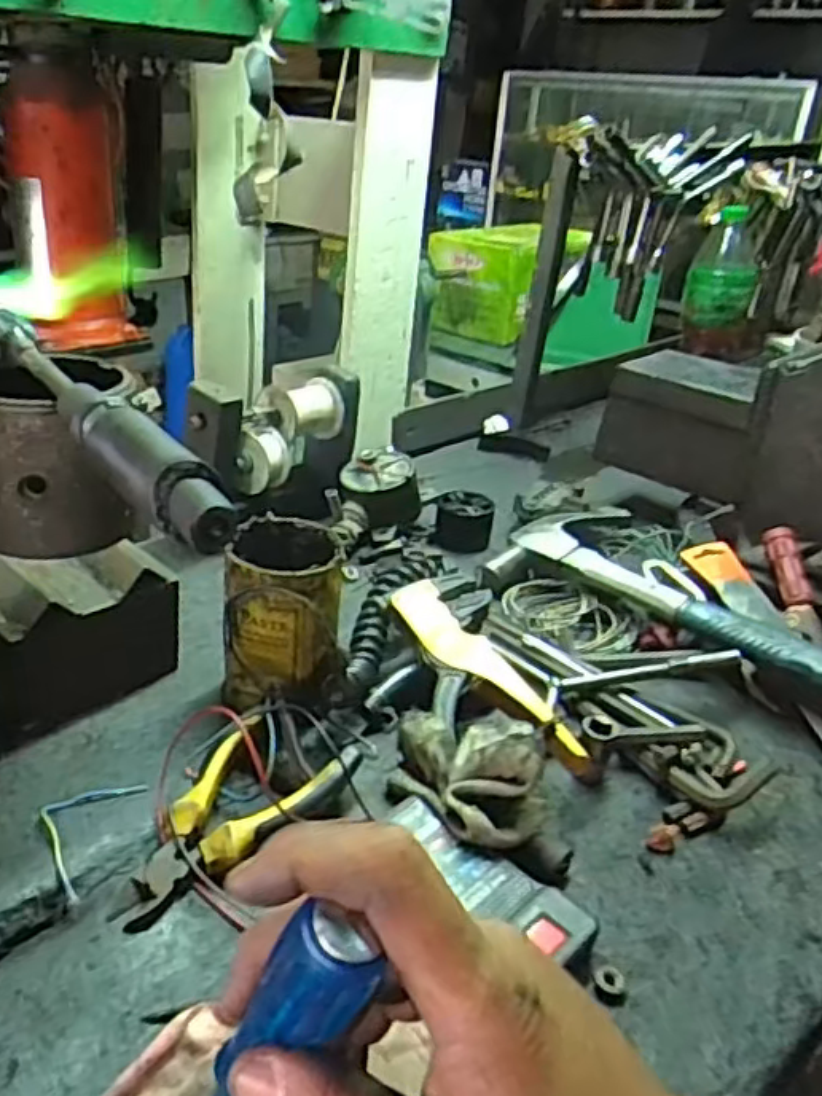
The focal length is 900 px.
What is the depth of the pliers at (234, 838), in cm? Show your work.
Edges: (273, 716), (121, 924)
Actual span parallel to the image plane ≈ 14.0 cm
Apparent span = sqrt((273 - 121)^2 + (924 - 716)^2) = 258 px
Depth = focal length * actual span / apparent span = 900 * 14.0 / 258 = 48.8 cm
